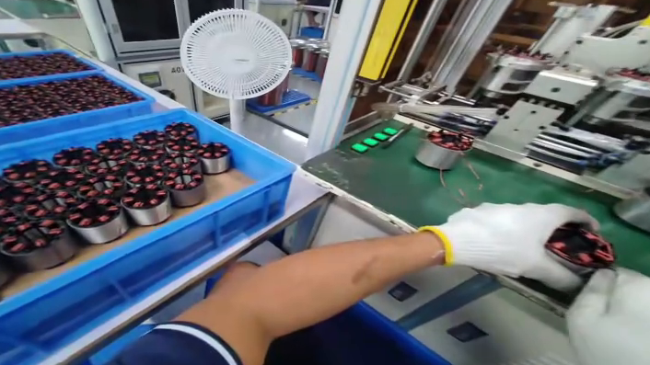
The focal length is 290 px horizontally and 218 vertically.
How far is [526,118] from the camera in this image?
1.472ft

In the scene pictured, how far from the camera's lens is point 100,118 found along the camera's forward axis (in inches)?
26.49

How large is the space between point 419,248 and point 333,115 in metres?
0.376

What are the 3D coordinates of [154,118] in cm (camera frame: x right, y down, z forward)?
(-35.5, -17.7, 53.9)

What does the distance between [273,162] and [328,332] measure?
0.892 metres

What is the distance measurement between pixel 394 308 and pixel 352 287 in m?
0.726

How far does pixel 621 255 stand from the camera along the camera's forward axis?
1.533ft

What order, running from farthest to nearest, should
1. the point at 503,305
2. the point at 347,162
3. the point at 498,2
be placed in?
the point at 498,2 > the point at 503,305 > the point at 347,162

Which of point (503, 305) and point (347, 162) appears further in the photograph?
point (503, 305)

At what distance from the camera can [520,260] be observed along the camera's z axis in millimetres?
300

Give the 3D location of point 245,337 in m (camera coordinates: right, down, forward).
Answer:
(-0.066, 0.163, 0.244)

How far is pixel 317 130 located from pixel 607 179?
464mm

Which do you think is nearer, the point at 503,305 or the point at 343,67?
the point at 343,67

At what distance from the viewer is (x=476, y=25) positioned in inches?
36.38

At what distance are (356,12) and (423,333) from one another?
40.72 inches

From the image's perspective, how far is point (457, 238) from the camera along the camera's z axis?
30.5 cm

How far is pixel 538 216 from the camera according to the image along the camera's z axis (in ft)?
1.037

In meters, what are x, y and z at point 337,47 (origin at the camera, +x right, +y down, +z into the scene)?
(0.021, -0.310, 0.471)

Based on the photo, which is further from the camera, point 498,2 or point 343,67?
point 498,2

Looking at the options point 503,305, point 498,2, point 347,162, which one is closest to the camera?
point 347,162

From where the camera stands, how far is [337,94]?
528mm

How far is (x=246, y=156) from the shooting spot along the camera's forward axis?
529mm

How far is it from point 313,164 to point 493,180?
0.332 meters
